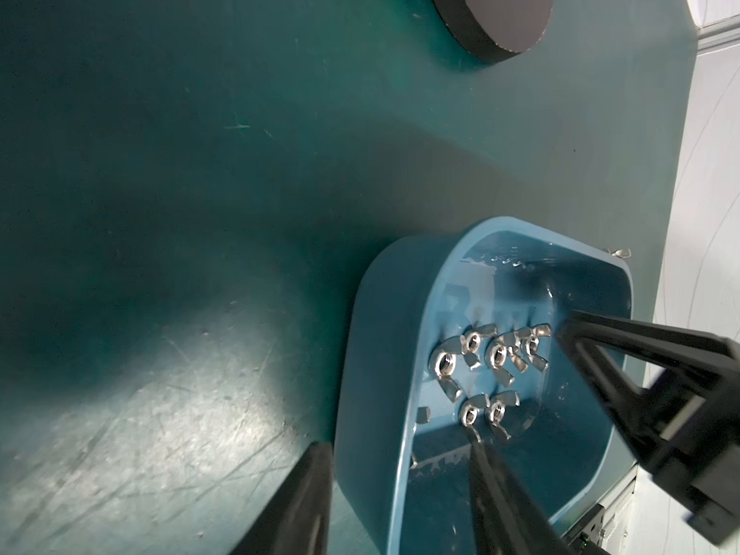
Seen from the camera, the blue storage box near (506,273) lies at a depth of 247 millimeters.
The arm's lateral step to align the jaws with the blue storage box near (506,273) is 77 millimeters to the right.
